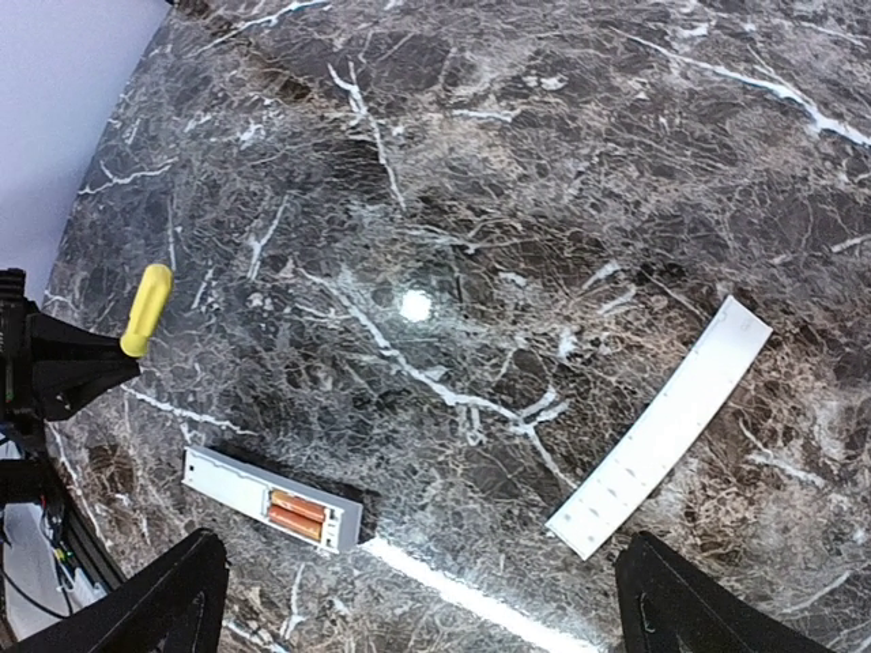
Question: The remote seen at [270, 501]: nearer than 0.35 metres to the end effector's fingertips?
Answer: Yes.

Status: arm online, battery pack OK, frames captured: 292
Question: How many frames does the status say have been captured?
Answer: 292 frames

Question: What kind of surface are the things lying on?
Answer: They are lying on a shiny, dark brown and grey marble-patterned surface with white veins.

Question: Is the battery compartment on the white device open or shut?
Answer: Open

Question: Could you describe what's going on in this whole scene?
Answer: A white remote-like device with two orange batteries showing lies on a dark, veined surface, and a long, slightly curved white strip lies to its right. Black gripper fingers show at the bottom corners, and at the left edge another black mechanism is next to a yellow rounded piece. A bright light is reflected in the shiny surface.

